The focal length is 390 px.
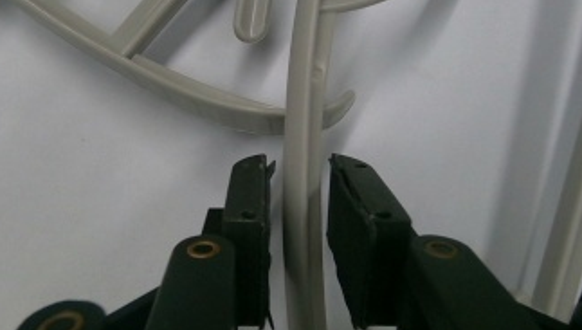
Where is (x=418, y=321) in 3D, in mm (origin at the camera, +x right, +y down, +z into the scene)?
(22, 27, 69)

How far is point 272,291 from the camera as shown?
99 mm

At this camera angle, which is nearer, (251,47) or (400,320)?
(400,320)

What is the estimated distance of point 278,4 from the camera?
0.134m

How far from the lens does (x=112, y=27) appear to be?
0.130 m

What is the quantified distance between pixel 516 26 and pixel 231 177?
111 mm

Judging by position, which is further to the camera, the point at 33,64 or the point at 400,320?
the point at 33,64

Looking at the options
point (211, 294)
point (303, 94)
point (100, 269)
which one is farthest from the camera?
point (100, 269)

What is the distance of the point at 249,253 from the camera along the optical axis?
0.237 feet

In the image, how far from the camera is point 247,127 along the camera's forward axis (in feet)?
0.375

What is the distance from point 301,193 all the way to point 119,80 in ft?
0.256

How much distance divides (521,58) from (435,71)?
2.9 centimetres

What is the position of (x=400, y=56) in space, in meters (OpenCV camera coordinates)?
(0.036, -0.036, 0.132)

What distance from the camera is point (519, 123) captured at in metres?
0.129

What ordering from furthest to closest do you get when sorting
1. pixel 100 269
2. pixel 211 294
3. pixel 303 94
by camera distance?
pixel 100 269 → pixel 303 94 → pixel 211 294

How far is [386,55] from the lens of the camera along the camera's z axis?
0.433ft

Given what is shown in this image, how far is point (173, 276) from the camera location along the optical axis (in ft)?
0.202

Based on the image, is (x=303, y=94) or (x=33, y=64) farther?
(x=33, y=64)

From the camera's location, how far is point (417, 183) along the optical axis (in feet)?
0.408

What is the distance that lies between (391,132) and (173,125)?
0.229ft

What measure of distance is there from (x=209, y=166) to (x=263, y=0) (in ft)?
0.175

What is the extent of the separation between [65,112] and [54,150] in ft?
0.043

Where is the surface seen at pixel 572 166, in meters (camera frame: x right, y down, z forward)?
(0.086, 0.001, 0.127)
